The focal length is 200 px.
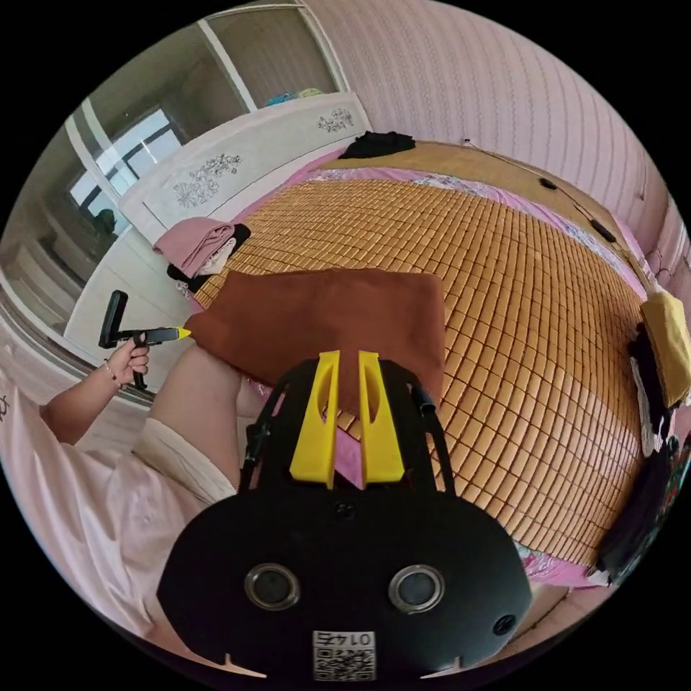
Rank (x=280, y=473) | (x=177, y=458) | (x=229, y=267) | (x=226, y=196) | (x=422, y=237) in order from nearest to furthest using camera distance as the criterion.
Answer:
(x=280, y=473) < (x=177, y=458) < (x=422, y=237) < (x=229, y=267) < (x=226, y=196)

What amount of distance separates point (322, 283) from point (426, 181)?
0.670m

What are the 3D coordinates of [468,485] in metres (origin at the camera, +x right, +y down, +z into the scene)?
(0.164, 0.179, 0.206)

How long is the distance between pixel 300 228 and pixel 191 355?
0.502 metres

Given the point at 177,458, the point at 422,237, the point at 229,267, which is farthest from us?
the point at 229,267

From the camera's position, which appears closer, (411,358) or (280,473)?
(280,473)

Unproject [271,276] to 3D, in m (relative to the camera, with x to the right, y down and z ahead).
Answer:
(-0.196, -0.195, 0.480)

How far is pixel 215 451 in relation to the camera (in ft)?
0.944

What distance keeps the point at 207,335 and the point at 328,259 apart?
0.347 metres

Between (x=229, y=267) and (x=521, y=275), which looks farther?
(x=229, y=267)

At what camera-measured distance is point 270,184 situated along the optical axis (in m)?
0.895

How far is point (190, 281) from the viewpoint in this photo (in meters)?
0.562

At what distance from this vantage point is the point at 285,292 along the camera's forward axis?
0.432 m

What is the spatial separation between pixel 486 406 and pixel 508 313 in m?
0.181

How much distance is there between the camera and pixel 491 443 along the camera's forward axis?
222mm

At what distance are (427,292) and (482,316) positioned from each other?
10.9cm

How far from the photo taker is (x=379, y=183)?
64.1 cm

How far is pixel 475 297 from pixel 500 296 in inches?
2.16

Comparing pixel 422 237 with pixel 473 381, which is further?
pixel 422 237

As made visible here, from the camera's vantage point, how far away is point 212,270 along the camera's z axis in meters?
0.586

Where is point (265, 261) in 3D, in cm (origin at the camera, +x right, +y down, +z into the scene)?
(-24.3, -26.8, 54.0)

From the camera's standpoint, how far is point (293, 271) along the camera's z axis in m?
0.469

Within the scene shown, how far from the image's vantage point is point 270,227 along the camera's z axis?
25.64 inches
